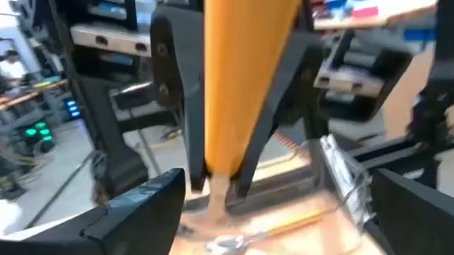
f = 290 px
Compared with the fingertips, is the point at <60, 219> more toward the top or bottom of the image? bottom
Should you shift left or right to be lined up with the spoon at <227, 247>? left
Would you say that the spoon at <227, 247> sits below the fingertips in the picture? yes
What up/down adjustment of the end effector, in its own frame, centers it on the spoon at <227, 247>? down 26.6 cm
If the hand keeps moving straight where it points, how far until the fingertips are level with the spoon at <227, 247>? 26.9 cm
